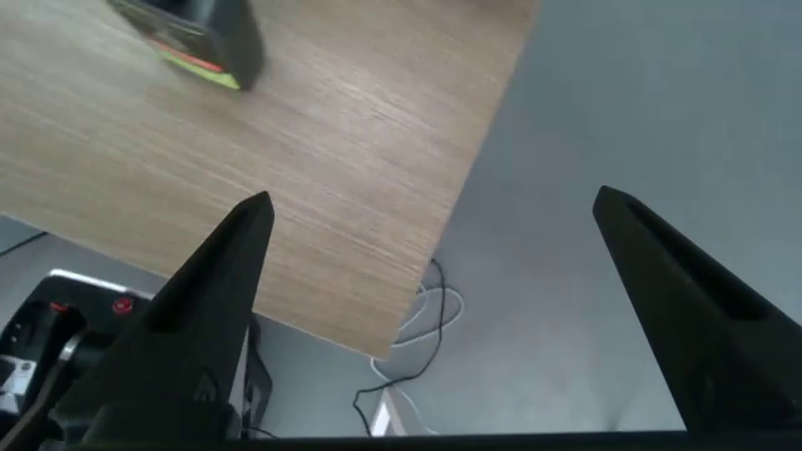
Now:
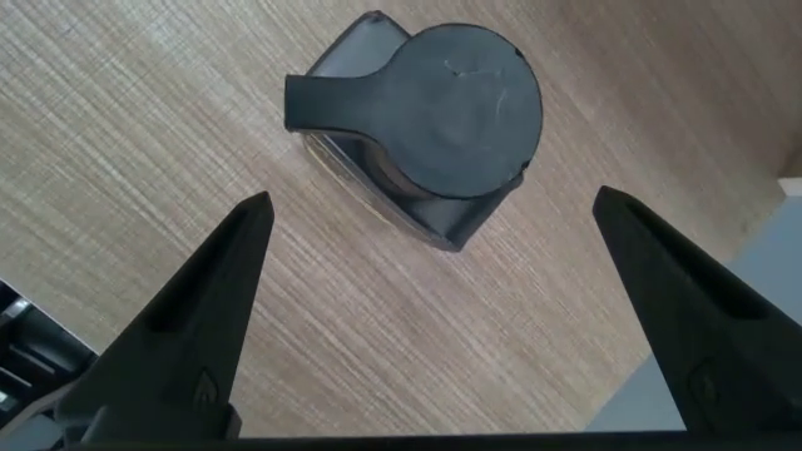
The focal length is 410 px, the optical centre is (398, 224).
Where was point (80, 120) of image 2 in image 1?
[17, 78]
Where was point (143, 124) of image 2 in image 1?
[59, 68]
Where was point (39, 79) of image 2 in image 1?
out of view
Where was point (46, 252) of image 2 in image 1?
[31, 169]
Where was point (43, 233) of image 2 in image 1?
[24, 157]
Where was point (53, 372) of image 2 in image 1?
hidden
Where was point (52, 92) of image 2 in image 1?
out of view
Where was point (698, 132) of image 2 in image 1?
out of view
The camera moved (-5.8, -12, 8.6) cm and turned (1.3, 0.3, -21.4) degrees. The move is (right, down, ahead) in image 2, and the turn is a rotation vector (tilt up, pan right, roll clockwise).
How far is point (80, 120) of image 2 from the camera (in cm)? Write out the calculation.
Match in image 1: (17, 78)
Lens distortion: small
With the camera's turn undone = (17, 78) rotated by (-1.3, -0.3, 21.4) degrees = (95, -40)
Disparity in y = -40 − 120 = -160 px
Pixels from centre = -40 − 224 = -264 px
Depth = (focal length × move down − pixels from centre × move ahead) / disparity = (410 × (-12) − (-264) × 8.6) / (-160) = (-4920 − (-2270.4)) / (-160) = -2649.6 / (-160) = 16.6 cm
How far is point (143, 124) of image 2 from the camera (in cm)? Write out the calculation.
Match in image 1: (59, 68)
Lens distortion: small
With the camera's turn undone = (59, 68) rotated by (-1.3, -0.3, 21.4) degrees = (137, -34)
Disparity in y = -34 − 124 = -158 px
Pixels from centre = -34 − 224 = -258 px
Depth = (focal length × move down − pixels from centre × move ahead) / disparity = (410 × (-12) − (-258) × 8.6) / (-158) = (-4920 − (-2218.8)) / (-158) = -2701.2 / (-158) = 17.1 cm
